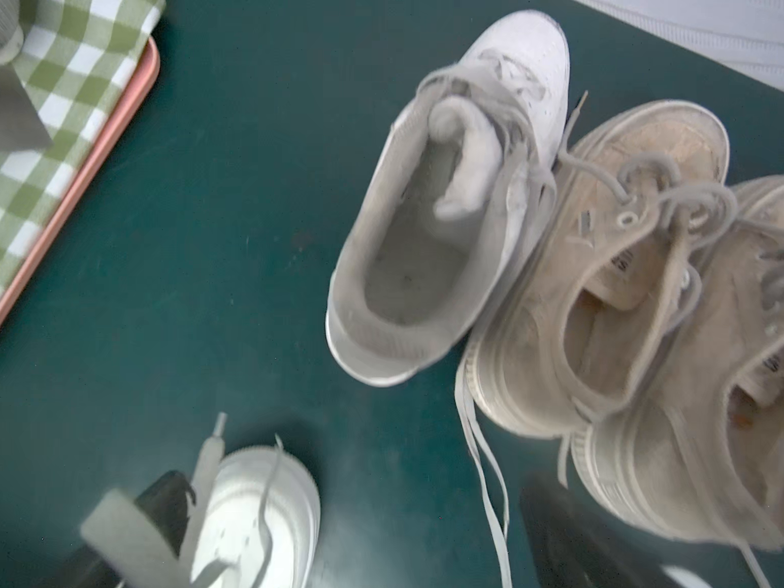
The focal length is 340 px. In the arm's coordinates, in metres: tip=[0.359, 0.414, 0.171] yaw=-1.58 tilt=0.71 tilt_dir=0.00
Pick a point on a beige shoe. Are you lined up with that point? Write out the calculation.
Beige shoe: at (557, 360)
Where the gripper would land if it went straight down: (346, 432)
Offset right in the picture ≈ 0.108 m
Offset up in the picture ≈ 0.042 m
Picture right, in the arm's axes = (cos(yaw), sin(yaw)) = (cos(-1.58), sin(-1.58)) = (-0.009, -1.000)
Picture up, in the arm's axes = (-sin(yaw), cos(yaw)) = (1.000, -0.009)
Move = offset right * picture right + offset up * picture up = 0.108 * (-0.009, -1.000) + 0.042 * (1.000, -0.009) = (0.041, -0.108) m
Target = tip + move = (0.359, 0.414) + (0.041, -0.108) = (0.400, 0.306) m
Length of the move = sqrt(0.041^2 + (-0.108)^2) = 0.116 m
Lined up (within 0.02 m)? 0.116 >= 0.02, so no
